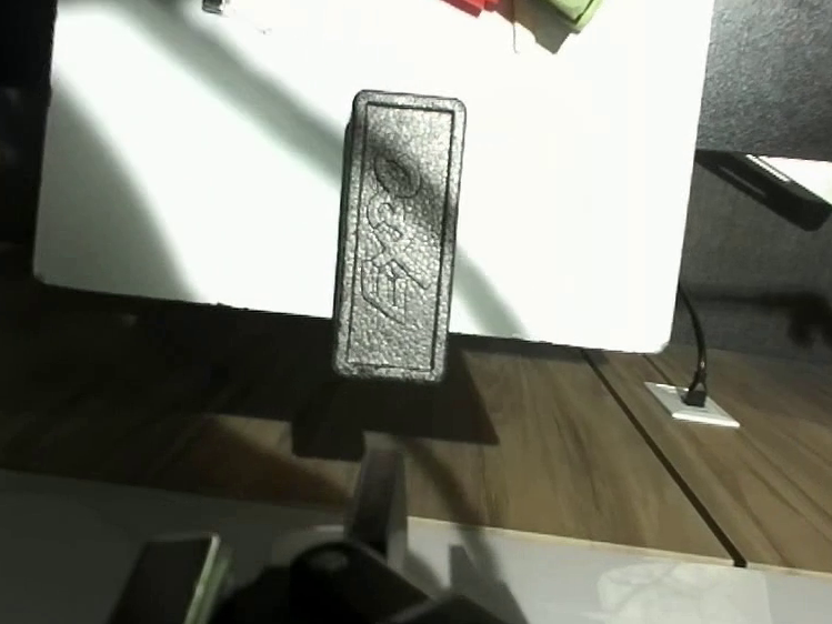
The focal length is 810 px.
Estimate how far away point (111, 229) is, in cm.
38.0
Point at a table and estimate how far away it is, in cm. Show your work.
Pixel: (579, 214)
Edges: (52, 110), (692, 174)
Size in pixels = √((692 - 52)² + (174 - 110)²) = 643 px
Physical size ≈ 29.9 cm
Distance from the camera = focal length × physical size / size in pixels = 810 × 29.9 / 643 = 37.7 cm
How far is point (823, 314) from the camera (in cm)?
144.1
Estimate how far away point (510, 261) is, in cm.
38.4
